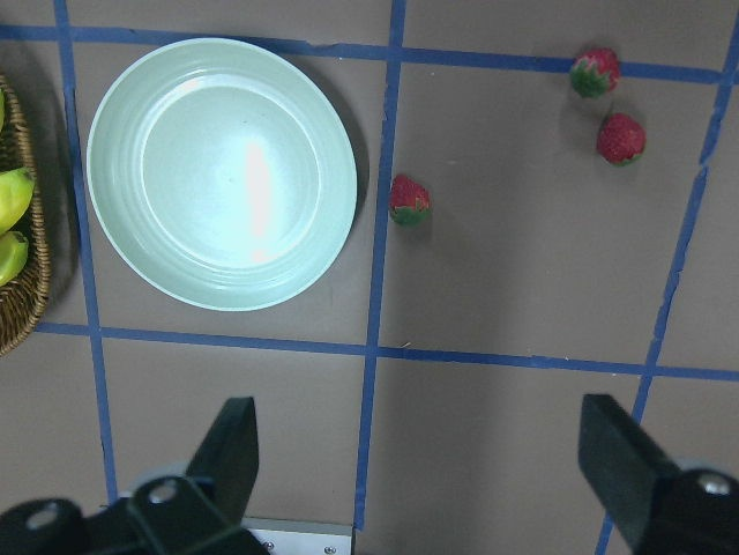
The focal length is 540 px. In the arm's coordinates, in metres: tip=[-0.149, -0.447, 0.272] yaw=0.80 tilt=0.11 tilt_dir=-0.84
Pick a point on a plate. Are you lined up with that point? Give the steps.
Plate: pixel (222, 172)
Where the gripper would land: (404, 221)
Error right in the picture ≈ -0.136 m
Error up in the picture ≈ 0.035 m
Picture right, in the arm's axes = (cos(yaw), sin(yaw)) = (cos(0.80), sin(0.80)) = (0.697, 0.717)
Picture up, in the arm's axes = (-sin(yaw), cos(yaw)) = (-0.717, 0.697)
Move = error right × picture right + error up × picture up = -0.136 × (0.697, 0.717) + 0.035 × (-0.717, 0.697) = (-0.120, -0.073) m
New position = tip + move = (-0.149, -0.447) + (-0.120, -0.073) = (-0.269, -0.520) m
Distance to move = √((-0.120)² + (-0.073)²) = 0.140 m
Lined up (within 0.02 m)? 0.140 ≥ 0.02, so no
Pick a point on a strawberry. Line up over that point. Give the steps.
Strawberry: pixel (594, 74)
Where the gripper would land: (404, 221)
Error right in the picture ≈ 0.127 m
Error up in the picture ≈ 0.099 m
Picture right, in the arm's axes = (cos(yaw), sin(yaw)) = (cos(0.80), sin(0.80)) = (0.697, 0.717)
Picture up, in the arm's axes = (-sin(yaw), cos(yaw)) = (-0.717, 0.697)
Move = error right × picture right + error up × picture up = 0.127 × (0.697, 0.717) + 0.099 × (-0.717, 0.697) = (0.018, 0.160) m
New position = tip + move = (-0.149, -0.447) + (0.018, 0.160) = (-0.131, -0.287) m
Distance to move = √(0.018² + 0.160²) = 0.161 m
Already lined up (within 0.02 m)? 0.161 ≥ 0.02, so no
